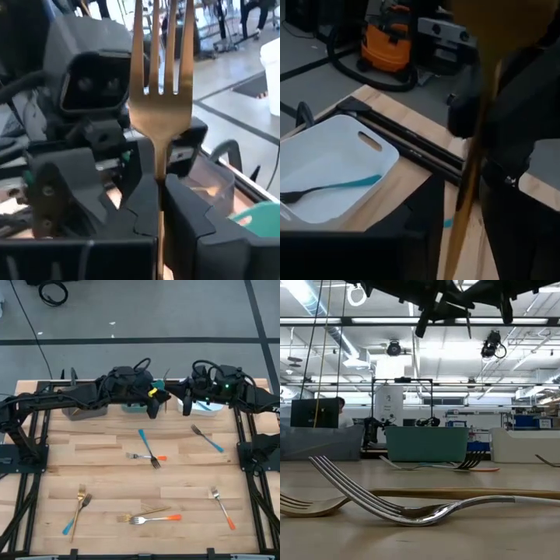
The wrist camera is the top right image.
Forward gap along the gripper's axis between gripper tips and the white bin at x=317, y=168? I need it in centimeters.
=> approx. 30 centimeters
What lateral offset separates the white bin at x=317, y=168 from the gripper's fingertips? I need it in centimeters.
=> left by 23 centimeters
